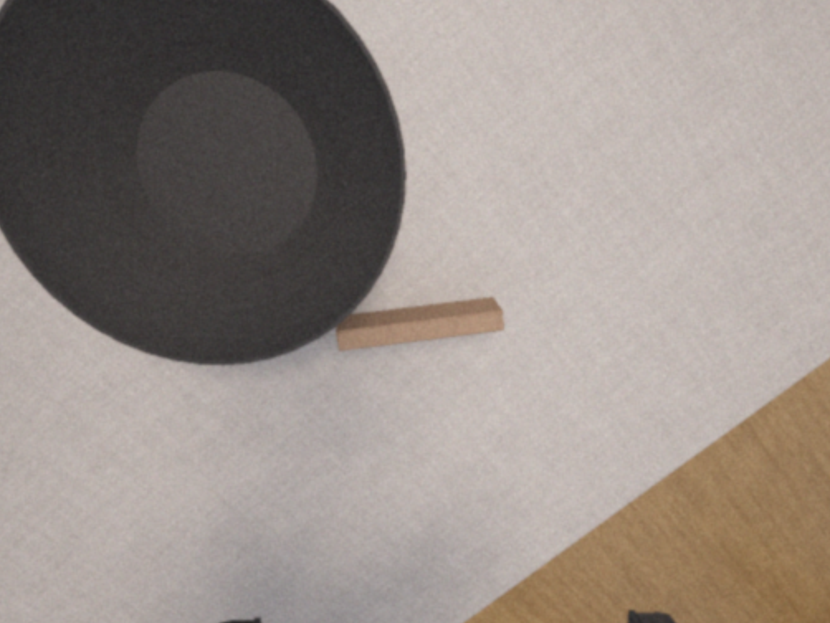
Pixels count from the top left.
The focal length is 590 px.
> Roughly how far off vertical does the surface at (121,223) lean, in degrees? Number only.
44
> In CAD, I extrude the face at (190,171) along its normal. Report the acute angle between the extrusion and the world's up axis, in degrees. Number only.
0
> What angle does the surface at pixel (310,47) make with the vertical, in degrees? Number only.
40
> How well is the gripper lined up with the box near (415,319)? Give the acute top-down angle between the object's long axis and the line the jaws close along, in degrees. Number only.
5
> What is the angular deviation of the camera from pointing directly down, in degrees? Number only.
16
